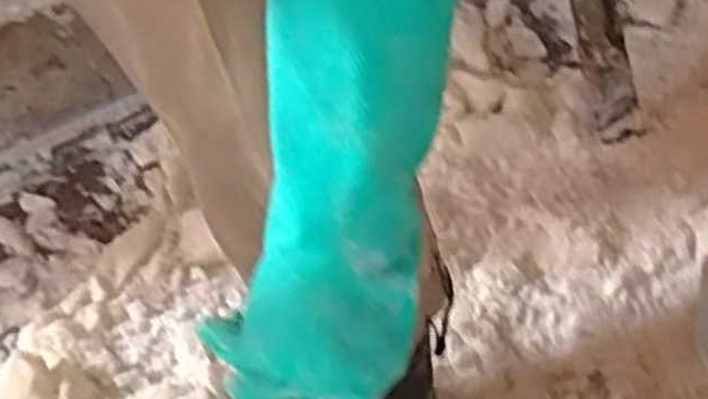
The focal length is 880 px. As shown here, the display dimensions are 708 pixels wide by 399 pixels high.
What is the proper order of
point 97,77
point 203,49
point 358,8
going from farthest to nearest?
point 97,77 > point 203,49 > point 358,8

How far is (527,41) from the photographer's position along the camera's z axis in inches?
48.71

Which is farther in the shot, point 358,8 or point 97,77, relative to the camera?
point 97,77

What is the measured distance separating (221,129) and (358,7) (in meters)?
0.171

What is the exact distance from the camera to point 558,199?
41.25 inches

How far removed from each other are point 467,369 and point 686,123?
1.493ft

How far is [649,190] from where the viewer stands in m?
1.036

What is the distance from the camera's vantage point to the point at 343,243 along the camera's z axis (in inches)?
15.67

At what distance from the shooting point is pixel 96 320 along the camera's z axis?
102.0 cm

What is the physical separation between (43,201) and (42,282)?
10.6 centimetres

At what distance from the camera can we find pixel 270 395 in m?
0.415

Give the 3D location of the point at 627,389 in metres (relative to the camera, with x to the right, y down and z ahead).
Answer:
(0.279, 0.193, 0.850)

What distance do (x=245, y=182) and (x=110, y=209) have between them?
0.646 meters

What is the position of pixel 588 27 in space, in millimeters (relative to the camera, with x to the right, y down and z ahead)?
(273, -199, 1008)

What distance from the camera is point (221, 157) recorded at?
1.725ft

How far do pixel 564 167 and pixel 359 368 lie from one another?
0.722 metres

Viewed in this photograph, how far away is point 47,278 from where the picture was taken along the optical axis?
3.544 feet

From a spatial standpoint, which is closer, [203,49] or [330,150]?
[330,150]

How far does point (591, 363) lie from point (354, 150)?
23.06 inches

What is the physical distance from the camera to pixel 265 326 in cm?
41.6

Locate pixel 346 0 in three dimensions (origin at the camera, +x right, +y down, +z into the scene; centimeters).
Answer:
(-0.1, -7.9, 36.6)

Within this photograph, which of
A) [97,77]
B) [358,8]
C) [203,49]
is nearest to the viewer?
[358,8]
